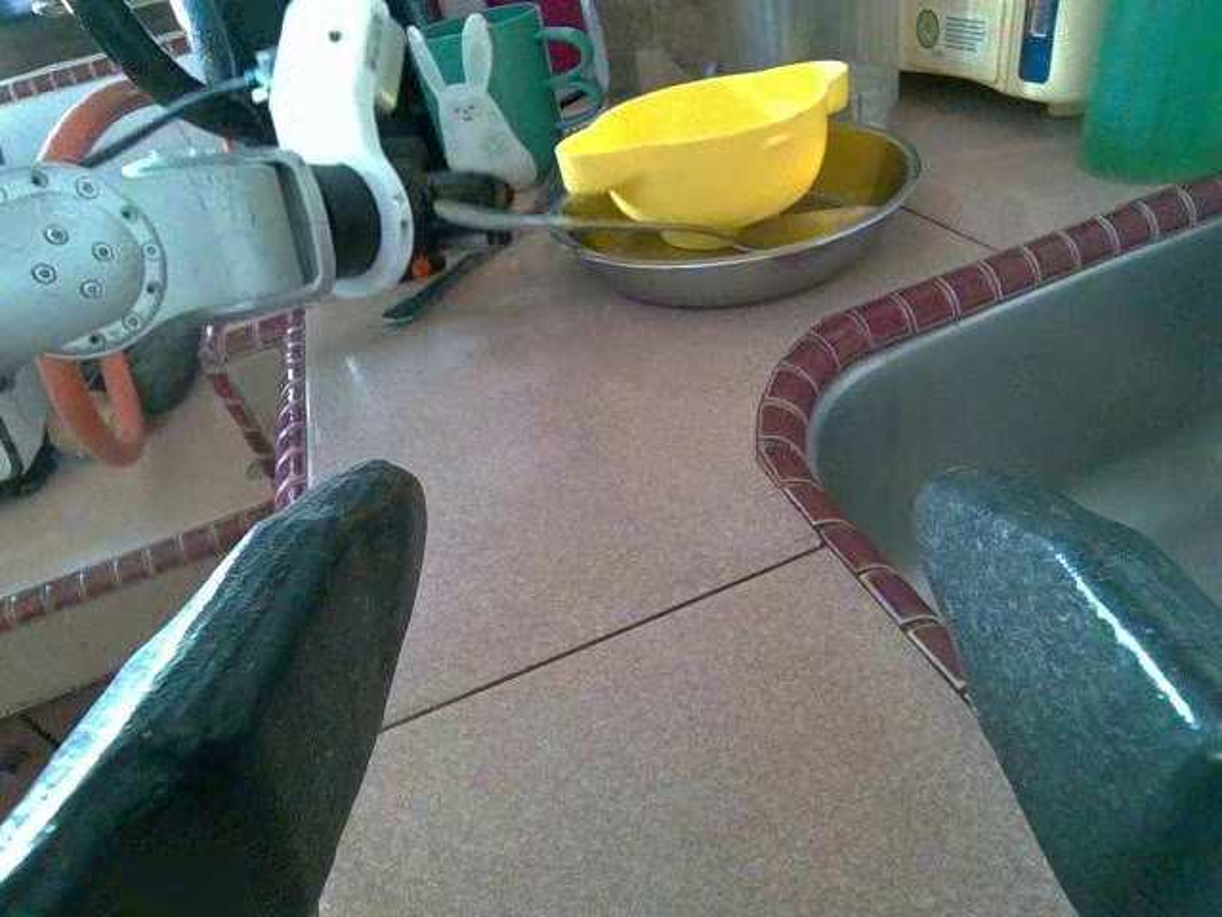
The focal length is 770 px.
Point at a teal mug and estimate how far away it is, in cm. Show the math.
Position in the image: (489, 86)
Endpoints: (429, 116), (584, 80)
Span in the image = sqrt((584 - 429)^2 + (116 - 80)^2) = 159 px
Real span: about 9.5 cm
Depth = focal length * real span / span in the image = 770 * 9.5 / 159 = 46.0 cm
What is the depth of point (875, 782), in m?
0.15
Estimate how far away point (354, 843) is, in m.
0.17
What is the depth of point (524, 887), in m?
0.15
